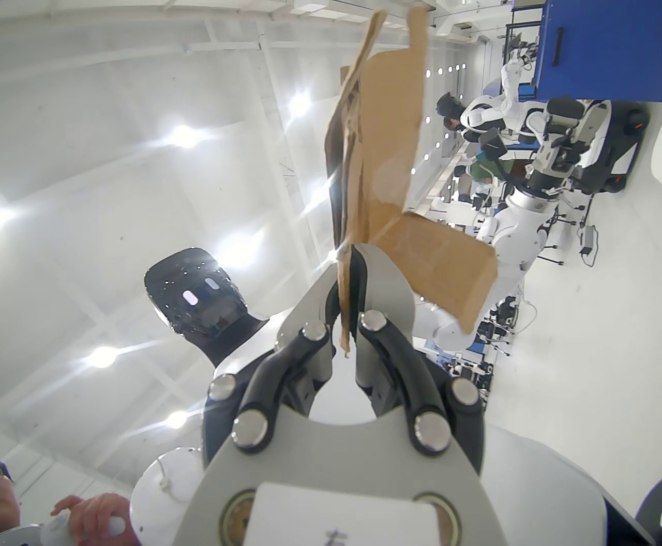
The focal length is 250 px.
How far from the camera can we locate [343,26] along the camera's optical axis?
563.0 cm

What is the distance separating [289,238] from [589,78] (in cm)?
500.7

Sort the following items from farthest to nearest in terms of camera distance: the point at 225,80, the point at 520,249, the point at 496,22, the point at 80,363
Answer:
the point at 496,22
the point at 225,80
the point at 80,363
the point at 520,249

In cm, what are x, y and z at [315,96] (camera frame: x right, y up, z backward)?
(-49.9, 343.8, -526.7)

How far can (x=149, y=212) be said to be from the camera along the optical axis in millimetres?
3459

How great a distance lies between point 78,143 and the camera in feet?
8.79

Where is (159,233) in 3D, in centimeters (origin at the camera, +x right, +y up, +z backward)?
(-270.4, 35.0, -361.3)

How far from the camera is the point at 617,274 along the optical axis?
5.279 feet

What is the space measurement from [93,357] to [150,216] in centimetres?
216.7

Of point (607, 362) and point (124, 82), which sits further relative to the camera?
point (124, 82)

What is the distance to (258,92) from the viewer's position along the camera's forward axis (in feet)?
14.17

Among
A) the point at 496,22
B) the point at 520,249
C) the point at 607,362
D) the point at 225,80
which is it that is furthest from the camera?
the point at 496,22

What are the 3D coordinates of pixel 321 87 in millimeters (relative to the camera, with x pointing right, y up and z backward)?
(-364, 3715, -5372)

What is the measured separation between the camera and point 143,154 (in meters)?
3.24

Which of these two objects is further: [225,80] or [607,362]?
[225,80]

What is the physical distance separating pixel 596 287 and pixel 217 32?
224.85 inches

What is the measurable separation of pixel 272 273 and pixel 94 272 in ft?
9.59

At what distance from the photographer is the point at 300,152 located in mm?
5241

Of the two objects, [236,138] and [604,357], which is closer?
[604,357]

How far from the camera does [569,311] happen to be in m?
2.19

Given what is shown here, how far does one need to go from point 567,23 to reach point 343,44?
21.031 ft

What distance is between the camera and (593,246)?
6.737 feet

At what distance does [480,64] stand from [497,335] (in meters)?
6.79
